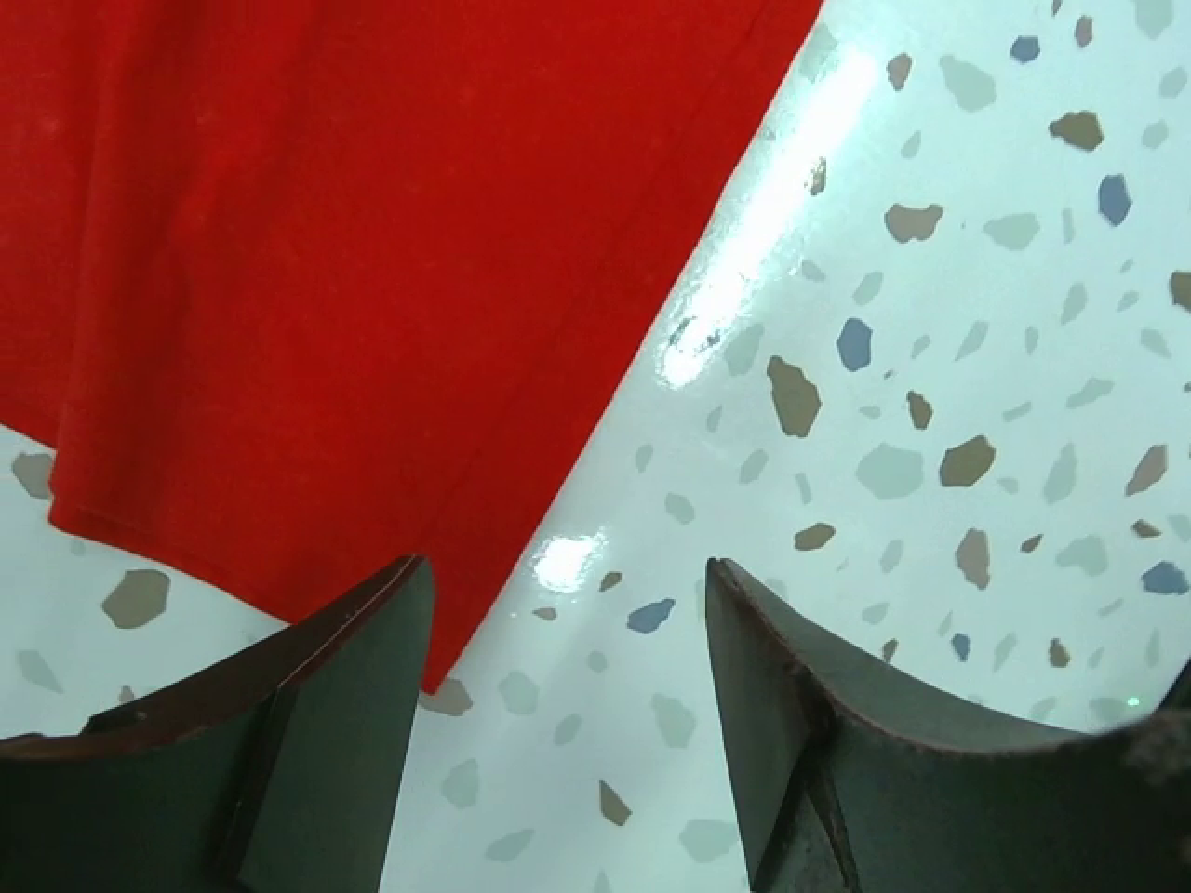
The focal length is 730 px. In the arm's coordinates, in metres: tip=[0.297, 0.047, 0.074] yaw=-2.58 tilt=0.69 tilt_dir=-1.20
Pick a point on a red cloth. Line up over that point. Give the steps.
Red cloth: at (341, 259)
Going straight down, the gripper lands at: (542, 497)
Gap right in the picture ≈ -0.052 m
Gap up in the picture ≈ 0.067 m
Picture right, in the arm's axes = (cos(yaw), sin(yaw)) = (cos(-2.58), sin(-2.58)) = (-0.846, -0.533)
Picture up, in the arm's axes = (-sin(yaw), cos(yaw)) = (0.533, -0.846)
Move = gap right × picture right + gap up × picture up = -0.052 × (-0.846, -0.533) + 0.067 × (0.533, -0.846) = (0.080, -0.029) m
Target = tip + move = (0.297, 0.047) + (0.080, -0.029) = (0.377, 0.018) m
Distance to move = √(0.080² + (-0.029)²) = 0.085 m
Lined up before the move (within 0.02 m)? 0.085 ≥ 0.02, so no
